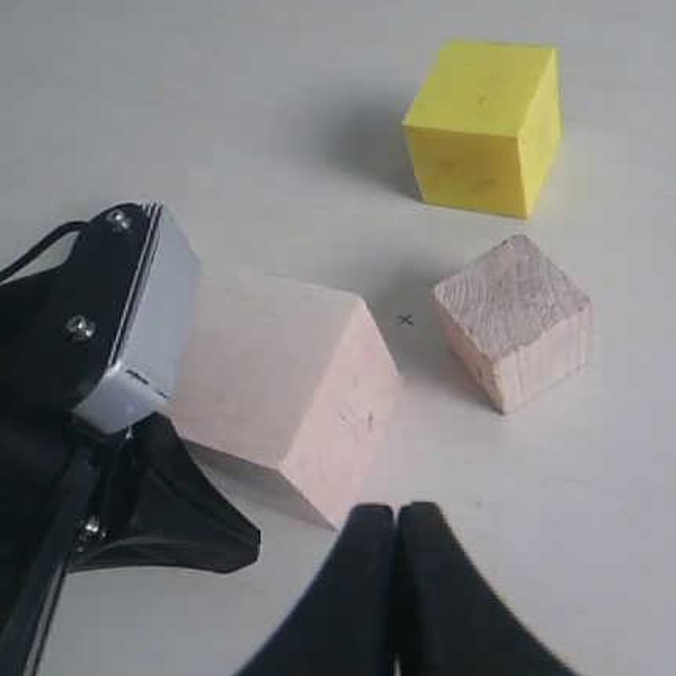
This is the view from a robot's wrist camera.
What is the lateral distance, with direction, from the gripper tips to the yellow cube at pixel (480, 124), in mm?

46 mm to the right

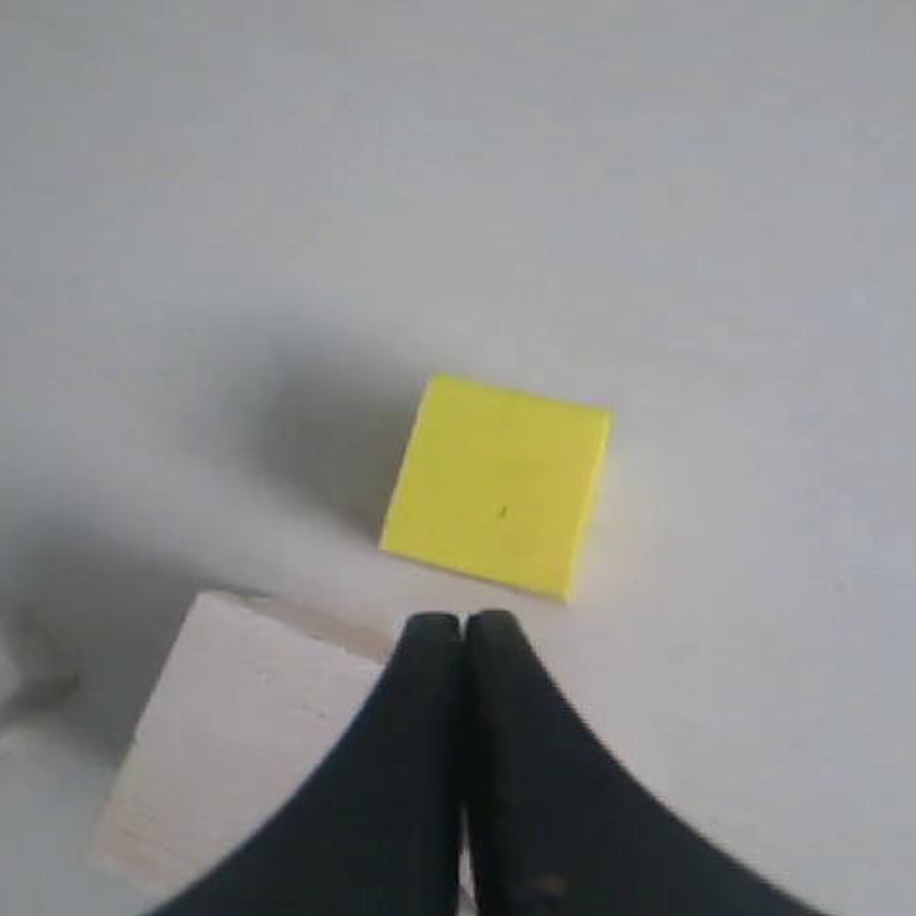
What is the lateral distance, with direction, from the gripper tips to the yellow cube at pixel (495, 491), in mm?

14 mm to the right

